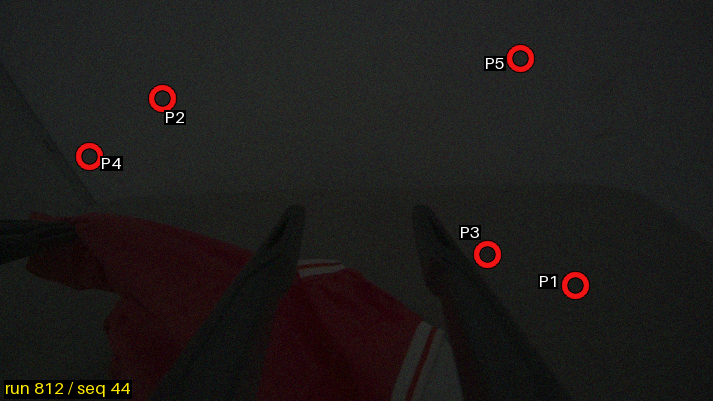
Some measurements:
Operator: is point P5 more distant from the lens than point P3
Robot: Yes
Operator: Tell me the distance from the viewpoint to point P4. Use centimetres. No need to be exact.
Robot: 76
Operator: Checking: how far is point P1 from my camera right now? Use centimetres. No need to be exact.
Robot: 25
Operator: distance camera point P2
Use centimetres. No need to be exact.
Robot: 62
